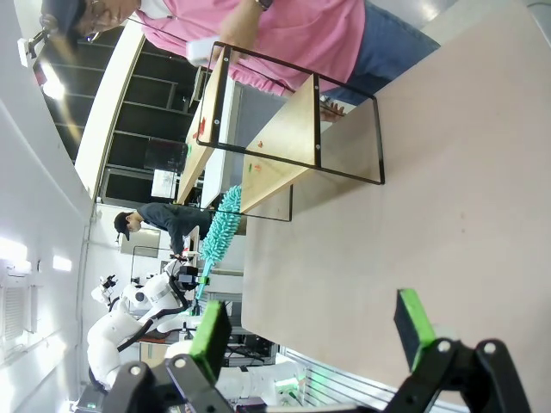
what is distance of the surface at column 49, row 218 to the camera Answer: 286.4 cm
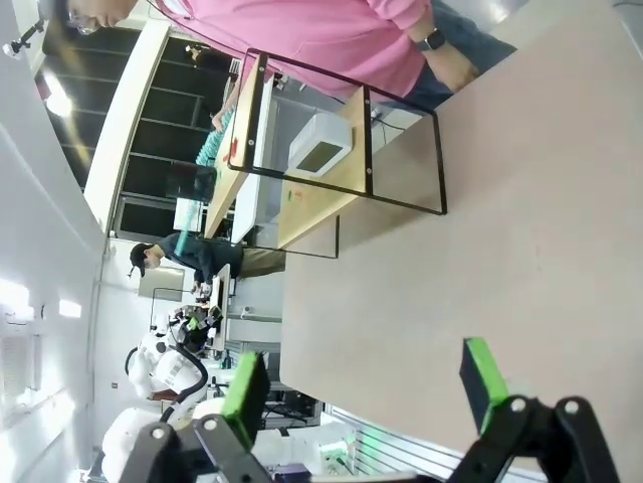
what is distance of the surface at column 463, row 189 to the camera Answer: 53.9 cm
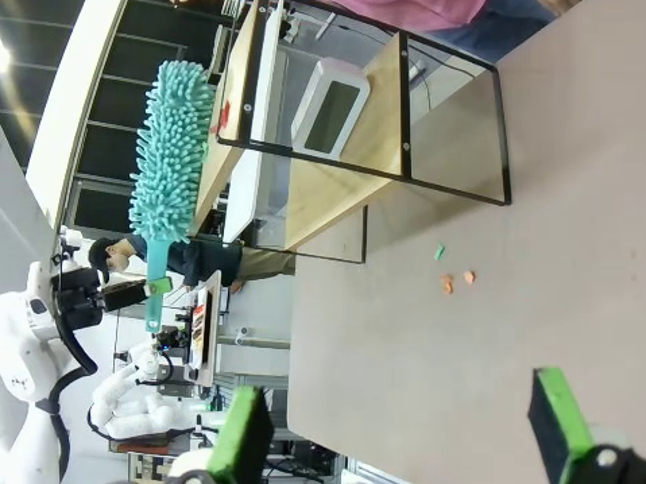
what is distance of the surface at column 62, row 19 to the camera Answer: 456.6 cm
